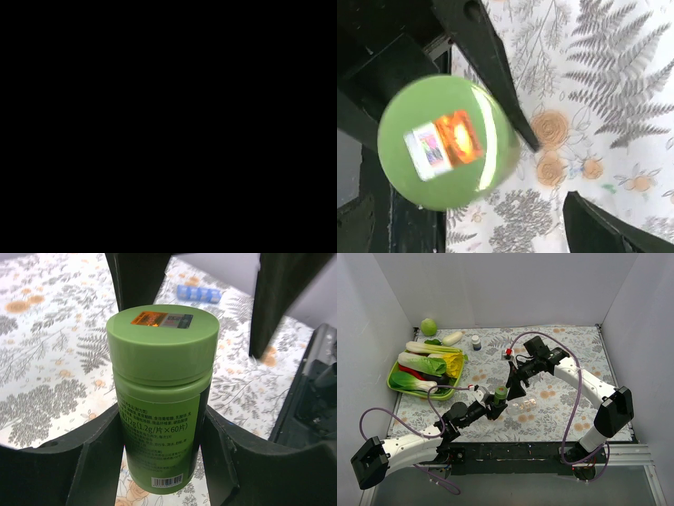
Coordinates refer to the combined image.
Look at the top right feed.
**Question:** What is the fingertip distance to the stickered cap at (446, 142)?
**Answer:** It's 3.1 centimetres.

